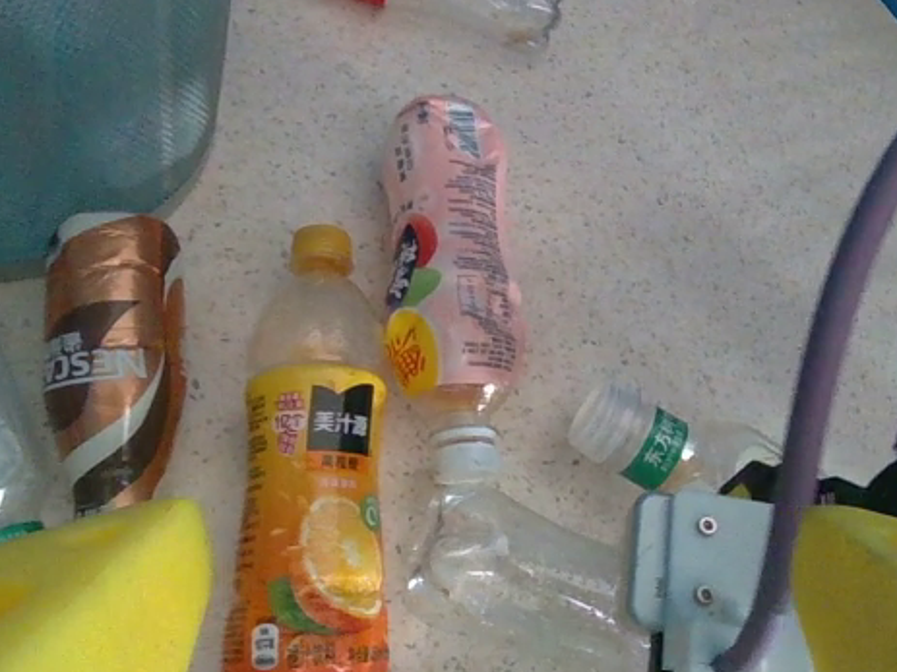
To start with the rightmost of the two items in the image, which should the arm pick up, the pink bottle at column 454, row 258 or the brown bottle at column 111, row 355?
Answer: the pink bottle
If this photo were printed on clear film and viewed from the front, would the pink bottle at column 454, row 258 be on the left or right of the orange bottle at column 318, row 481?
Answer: right
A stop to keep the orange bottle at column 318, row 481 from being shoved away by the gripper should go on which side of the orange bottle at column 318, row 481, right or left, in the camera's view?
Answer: left
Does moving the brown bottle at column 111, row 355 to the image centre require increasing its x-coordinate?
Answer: yes
